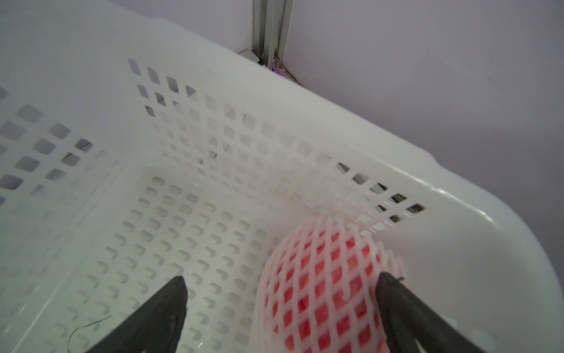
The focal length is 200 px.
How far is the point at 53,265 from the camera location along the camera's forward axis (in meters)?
0.130

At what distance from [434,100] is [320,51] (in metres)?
0.130

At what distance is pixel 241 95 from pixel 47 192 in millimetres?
126

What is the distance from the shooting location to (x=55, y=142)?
109mm

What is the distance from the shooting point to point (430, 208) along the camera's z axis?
0.091 m

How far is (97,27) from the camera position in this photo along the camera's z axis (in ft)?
0.303

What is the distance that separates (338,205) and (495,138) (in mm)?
143

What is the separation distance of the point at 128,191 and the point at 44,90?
0.255 ft

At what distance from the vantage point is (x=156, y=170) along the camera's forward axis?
166 mm

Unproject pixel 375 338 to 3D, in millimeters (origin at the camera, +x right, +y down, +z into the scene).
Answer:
(41, 65, 83)

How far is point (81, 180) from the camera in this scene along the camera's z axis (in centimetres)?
12.8

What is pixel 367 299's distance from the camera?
3.49 inches

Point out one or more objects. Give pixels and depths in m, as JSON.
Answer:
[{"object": "white basket", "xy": [335, 143], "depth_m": 0.088}]

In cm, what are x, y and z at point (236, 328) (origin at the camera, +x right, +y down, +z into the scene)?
(-3.0, 10.5, 14.3)

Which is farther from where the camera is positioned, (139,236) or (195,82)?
(139,236)

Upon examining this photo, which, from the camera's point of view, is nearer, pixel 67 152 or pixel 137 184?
pixel 67 152

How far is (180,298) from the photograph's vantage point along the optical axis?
90 mm

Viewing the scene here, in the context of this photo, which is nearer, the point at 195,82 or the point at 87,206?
the point at 195,82
